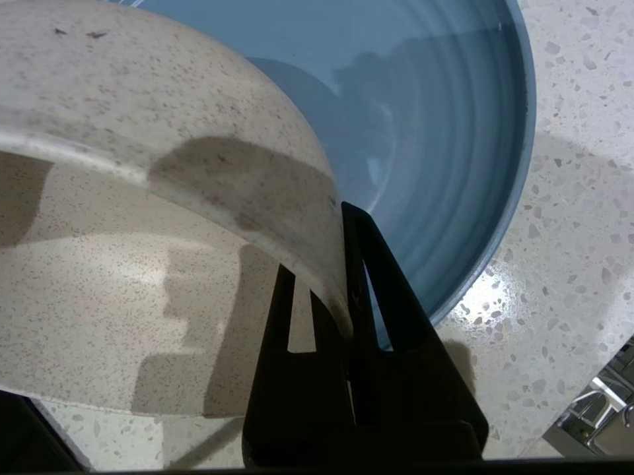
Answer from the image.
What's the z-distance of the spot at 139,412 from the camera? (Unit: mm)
158 millimeters.
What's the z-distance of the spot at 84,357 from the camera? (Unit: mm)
160 millimeters.
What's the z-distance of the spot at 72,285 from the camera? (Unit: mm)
163 millimeters.
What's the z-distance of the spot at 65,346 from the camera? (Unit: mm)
158 millimeters.
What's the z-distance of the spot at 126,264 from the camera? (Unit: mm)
170 millimeters.
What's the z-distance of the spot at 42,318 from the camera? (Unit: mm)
156 millimeters.
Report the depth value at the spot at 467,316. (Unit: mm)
150 millimeters.
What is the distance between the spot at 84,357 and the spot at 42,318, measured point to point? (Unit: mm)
21 millimeters.
